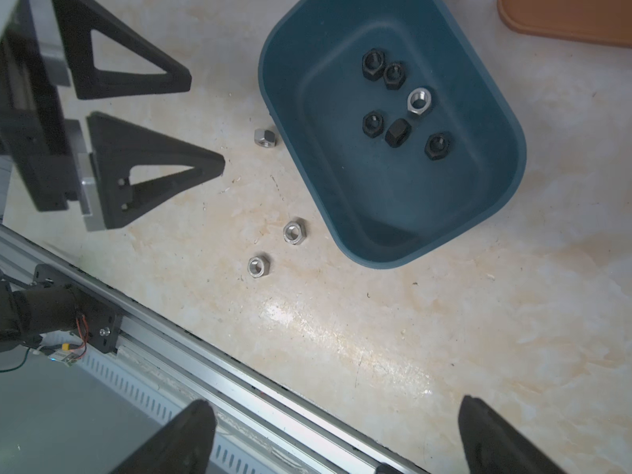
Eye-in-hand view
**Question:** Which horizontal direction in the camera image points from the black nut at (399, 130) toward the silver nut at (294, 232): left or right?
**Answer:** Left.

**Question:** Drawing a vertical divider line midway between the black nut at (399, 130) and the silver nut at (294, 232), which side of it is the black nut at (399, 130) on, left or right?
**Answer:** Right.

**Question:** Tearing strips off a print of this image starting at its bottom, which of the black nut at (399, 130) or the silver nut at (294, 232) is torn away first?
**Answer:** The silver nut.

